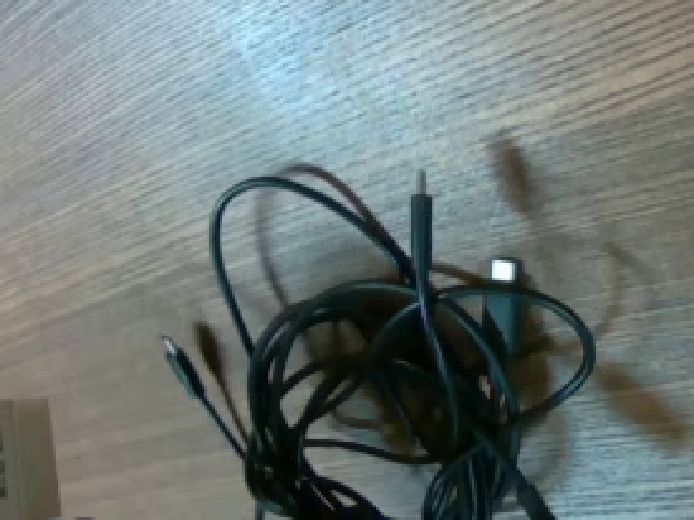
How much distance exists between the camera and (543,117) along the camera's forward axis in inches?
9.01

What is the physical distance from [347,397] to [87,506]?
0.20 meters

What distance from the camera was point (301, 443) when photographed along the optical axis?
1.019 ft

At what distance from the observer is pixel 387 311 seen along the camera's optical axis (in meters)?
0.28

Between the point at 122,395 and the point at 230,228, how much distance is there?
11.8 cm

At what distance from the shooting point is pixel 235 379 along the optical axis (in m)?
0.34

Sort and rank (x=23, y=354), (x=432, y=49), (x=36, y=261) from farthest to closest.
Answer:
(x=23, y=354) → (x=36, y=261) → (x=432, y=49)

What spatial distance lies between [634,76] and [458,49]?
0.05 m

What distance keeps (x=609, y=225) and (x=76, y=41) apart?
205 mm

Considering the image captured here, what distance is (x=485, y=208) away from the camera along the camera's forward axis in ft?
0.82

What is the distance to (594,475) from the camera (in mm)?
265

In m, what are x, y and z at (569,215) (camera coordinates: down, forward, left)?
(-0.013, 0.236, -0.066)

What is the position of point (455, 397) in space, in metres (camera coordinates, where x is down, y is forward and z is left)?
(0.045, 0.264, -0.036)

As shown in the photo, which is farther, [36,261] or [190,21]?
[36,261]

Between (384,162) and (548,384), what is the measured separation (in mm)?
90

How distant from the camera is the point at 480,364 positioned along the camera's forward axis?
0.27 metres

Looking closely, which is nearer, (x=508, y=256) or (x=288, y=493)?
(x=508, y=256)

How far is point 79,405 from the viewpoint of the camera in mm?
409

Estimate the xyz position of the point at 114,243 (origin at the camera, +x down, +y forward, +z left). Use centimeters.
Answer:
(-0.6, 35.2, 8.9)

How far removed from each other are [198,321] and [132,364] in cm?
5.1

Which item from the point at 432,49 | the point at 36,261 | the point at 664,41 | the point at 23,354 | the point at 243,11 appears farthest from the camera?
the point at 23,354

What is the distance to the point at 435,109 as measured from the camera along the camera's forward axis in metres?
0.25

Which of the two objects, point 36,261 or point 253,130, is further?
point 36,261
